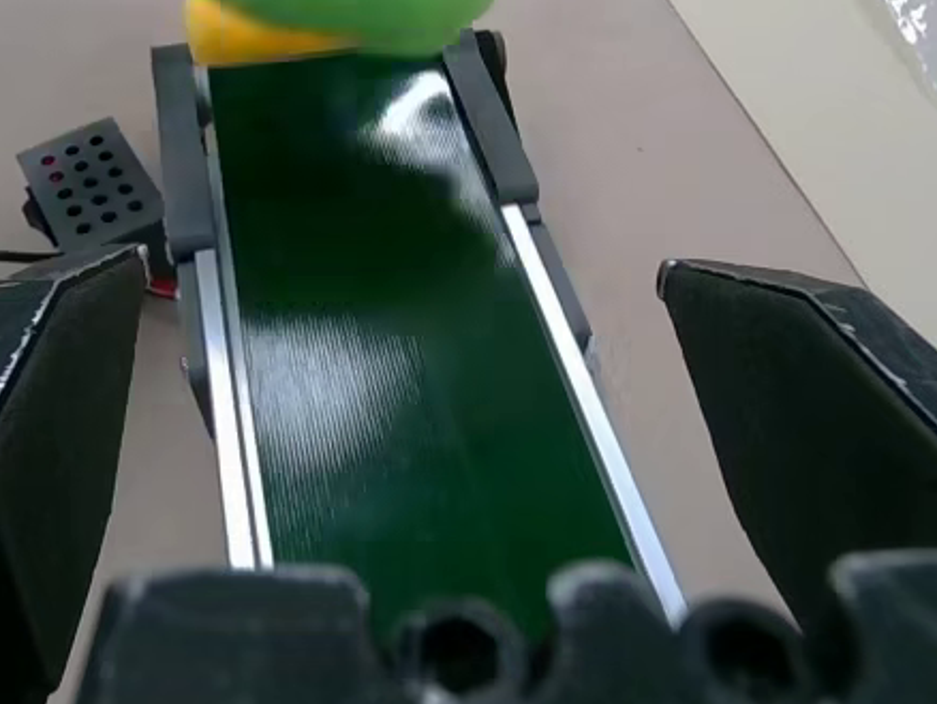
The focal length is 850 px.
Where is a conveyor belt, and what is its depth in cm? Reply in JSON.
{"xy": [426, 463], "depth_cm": 19.6}
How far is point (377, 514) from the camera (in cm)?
18.7
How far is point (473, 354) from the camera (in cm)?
21.6
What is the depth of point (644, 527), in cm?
18.7
